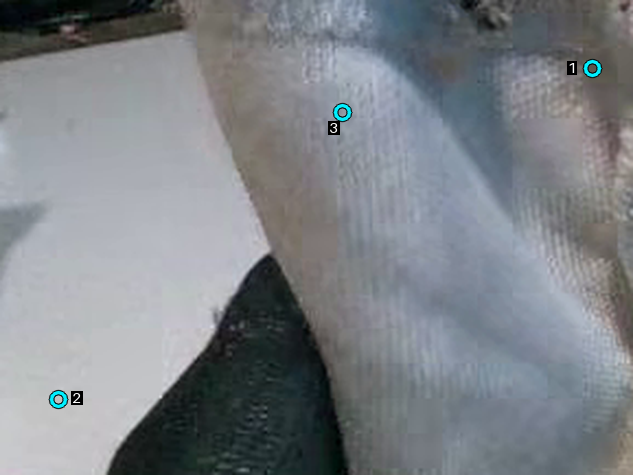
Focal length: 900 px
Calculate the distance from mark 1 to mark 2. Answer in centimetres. About 24.7 centimetres.
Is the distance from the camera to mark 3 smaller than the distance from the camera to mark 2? Yep.
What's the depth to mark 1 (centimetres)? 7.6 centimetres or so.
